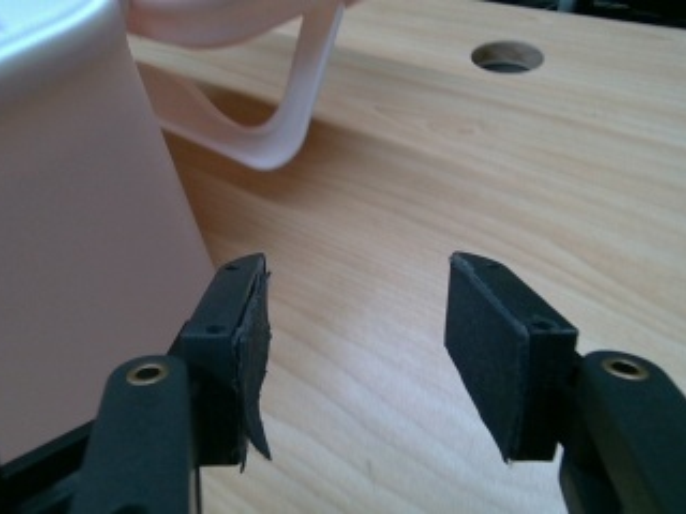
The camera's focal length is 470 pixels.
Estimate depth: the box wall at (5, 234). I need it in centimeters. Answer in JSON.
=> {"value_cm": 11.3}
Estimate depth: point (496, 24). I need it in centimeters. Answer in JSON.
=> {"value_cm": 37.3}
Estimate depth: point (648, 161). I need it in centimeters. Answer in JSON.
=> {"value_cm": 26.0}
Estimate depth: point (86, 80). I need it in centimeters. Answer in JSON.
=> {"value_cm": 11.2}
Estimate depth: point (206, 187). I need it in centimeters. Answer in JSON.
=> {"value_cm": 27.0}
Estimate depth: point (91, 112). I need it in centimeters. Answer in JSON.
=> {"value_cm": 11.7}
